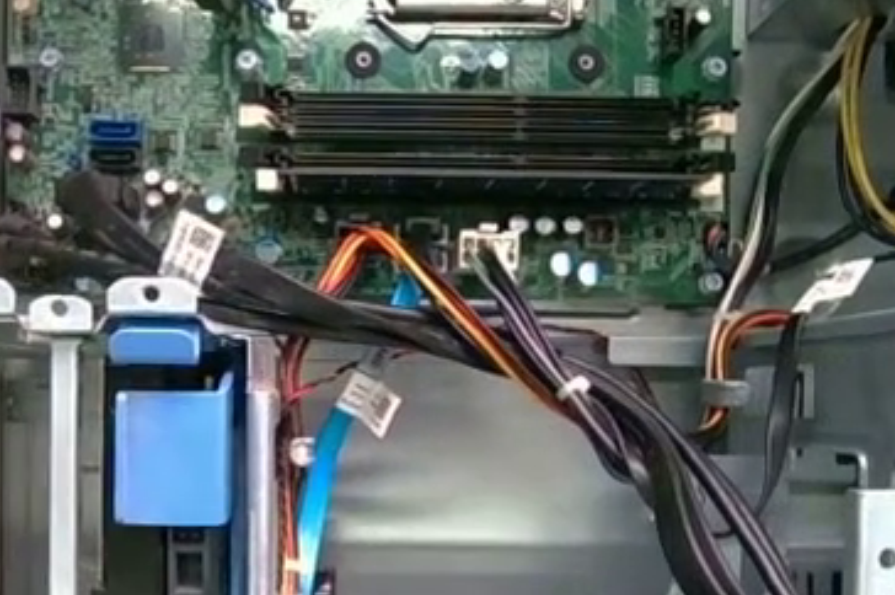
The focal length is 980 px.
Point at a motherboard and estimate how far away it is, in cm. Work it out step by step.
Position in the image: (438, 28)
Edge pixels: (8, 62), (731, 62)
Span in the image = 731 - 8 = 723 px
True span ~ 24.3 cm
Depth = focal length * true span / span in the image = 980 * 24.3 / 723 = 32.9 cm
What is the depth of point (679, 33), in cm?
31.9
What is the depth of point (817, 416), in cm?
26.8
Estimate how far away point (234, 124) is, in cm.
32.7
